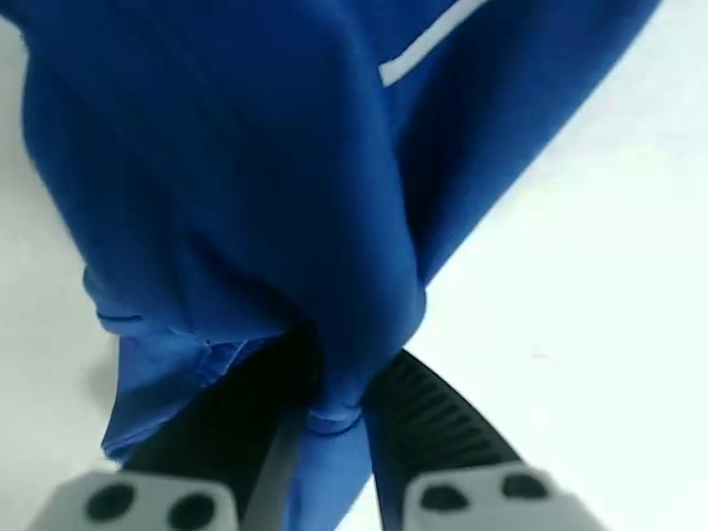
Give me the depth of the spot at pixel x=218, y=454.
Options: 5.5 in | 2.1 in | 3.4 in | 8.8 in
3.4 in
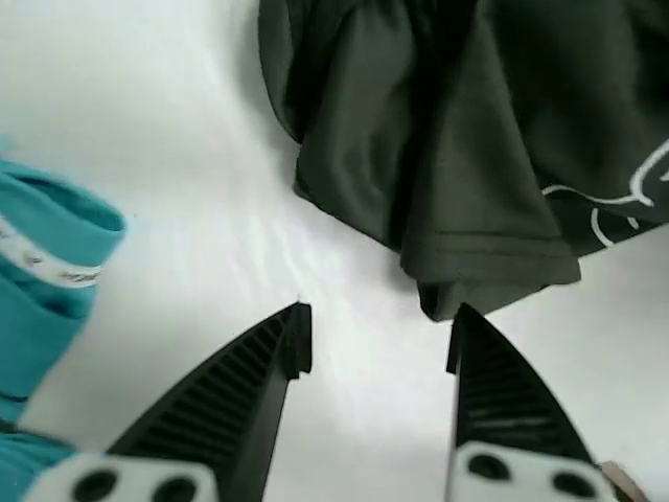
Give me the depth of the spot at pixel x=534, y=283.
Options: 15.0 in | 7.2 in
7.2 in
